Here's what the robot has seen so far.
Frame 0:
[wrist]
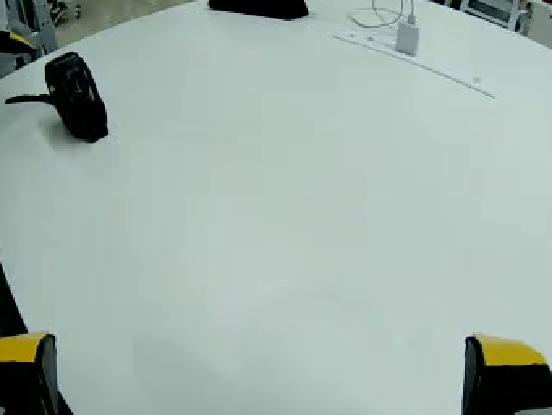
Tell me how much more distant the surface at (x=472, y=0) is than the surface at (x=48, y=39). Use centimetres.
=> About 133.0 cm
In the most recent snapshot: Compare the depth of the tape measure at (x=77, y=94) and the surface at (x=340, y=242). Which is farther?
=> The tape measure at (x=77, y=94)
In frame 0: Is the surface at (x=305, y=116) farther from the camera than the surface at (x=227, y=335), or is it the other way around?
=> The surface at (x=305, y=116)
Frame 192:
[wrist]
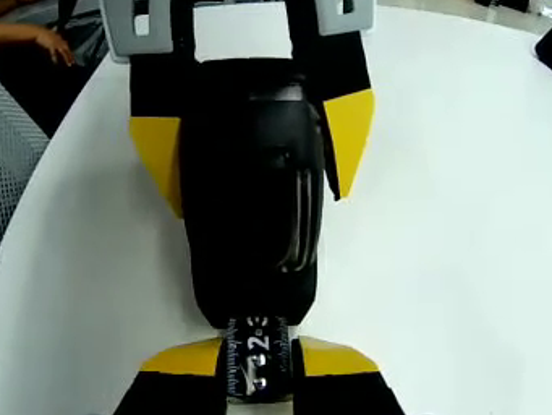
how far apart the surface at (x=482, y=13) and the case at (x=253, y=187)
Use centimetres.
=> About 408.5 cm
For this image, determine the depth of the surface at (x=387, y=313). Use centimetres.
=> About 14.2 cm
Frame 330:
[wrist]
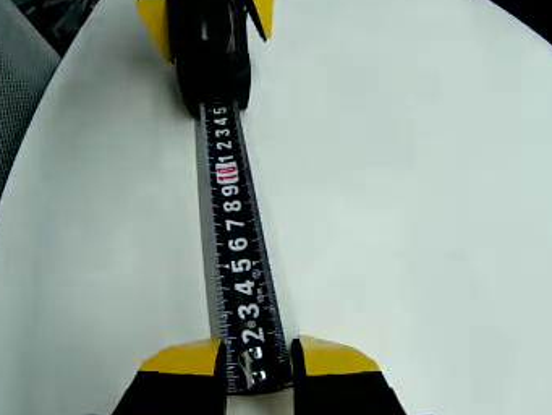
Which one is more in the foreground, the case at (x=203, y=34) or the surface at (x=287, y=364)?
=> The surface at (x=287, y=364)
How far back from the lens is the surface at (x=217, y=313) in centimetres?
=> About 13.7 cm
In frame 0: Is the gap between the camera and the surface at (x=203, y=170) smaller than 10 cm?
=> No
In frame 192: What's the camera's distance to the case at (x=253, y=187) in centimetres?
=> About 9.5 cm
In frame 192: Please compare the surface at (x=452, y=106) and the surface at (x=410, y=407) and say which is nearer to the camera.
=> The surface at (x=410, y=407)
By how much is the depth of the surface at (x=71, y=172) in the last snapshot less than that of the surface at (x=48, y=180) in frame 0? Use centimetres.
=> 10.7 cm
